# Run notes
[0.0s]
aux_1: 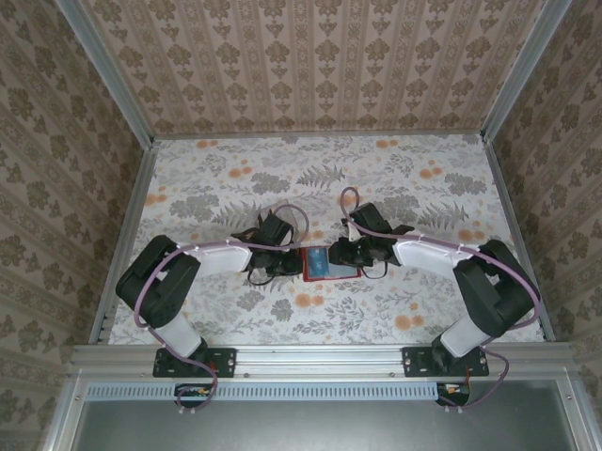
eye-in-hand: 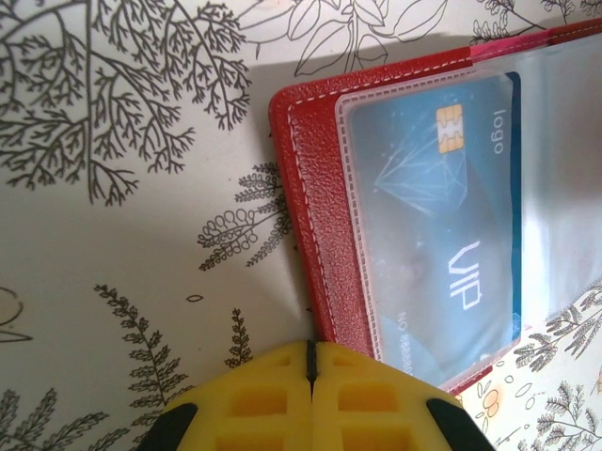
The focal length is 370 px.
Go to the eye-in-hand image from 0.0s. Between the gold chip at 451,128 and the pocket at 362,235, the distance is 1.4 inches.
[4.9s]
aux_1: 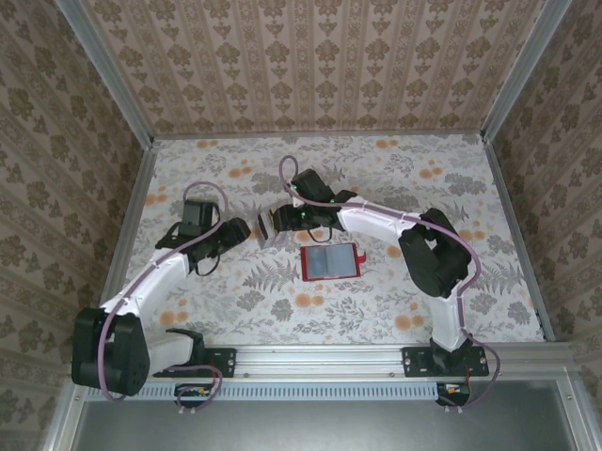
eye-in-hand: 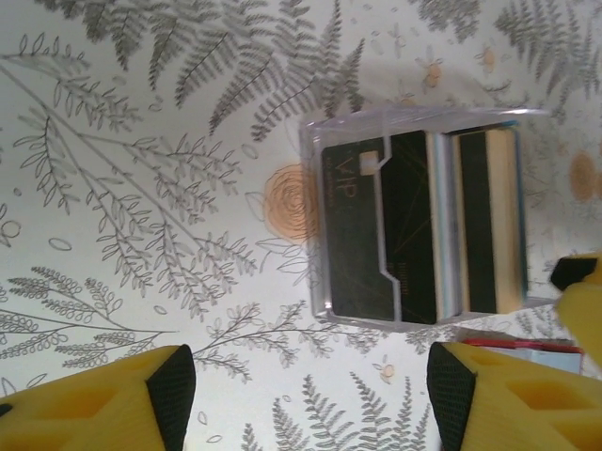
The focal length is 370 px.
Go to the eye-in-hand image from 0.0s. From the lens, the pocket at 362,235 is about 3.4 inches away.
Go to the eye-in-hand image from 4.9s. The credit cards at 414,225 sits 6.4 inches from the camera.
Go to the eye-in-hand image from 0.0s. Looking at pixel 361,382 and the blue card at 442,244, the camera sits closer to pixel 361,382.
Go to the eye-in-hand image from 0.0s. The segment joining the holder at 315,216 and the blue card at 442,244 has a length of 1.6 inches.
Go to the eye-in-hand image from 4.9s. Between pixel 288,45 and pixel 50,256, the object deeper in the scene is pixel 288,45.
